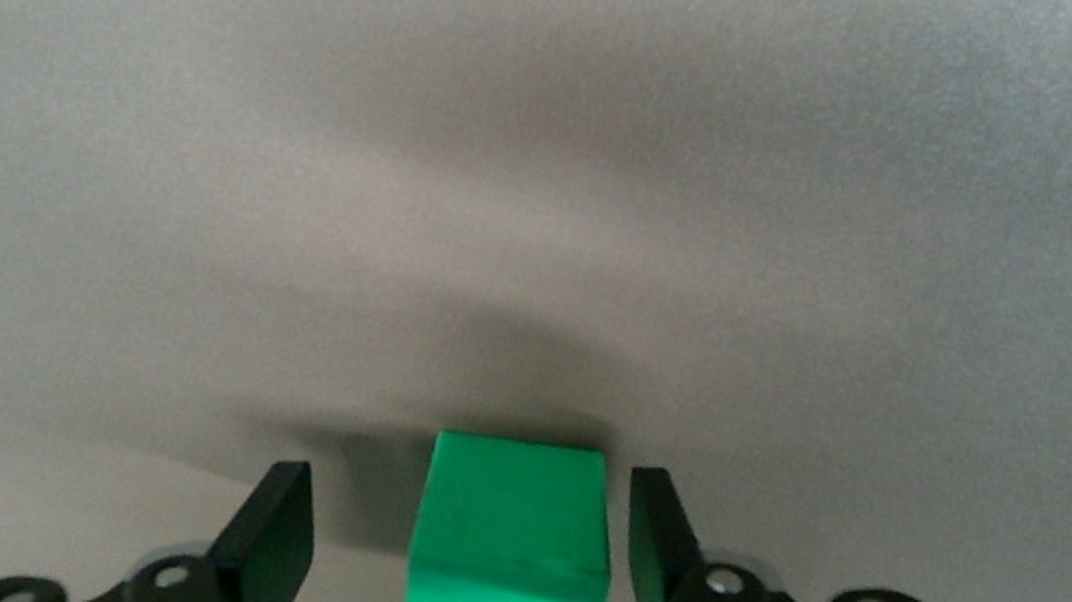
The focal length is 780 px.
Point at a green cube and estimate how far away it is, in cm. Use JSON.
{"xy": [508, 572], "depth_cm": 12.7}
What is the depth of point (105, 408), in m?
0.160
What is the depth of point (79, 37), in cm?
13.2
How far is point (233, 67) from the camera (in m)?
0.132
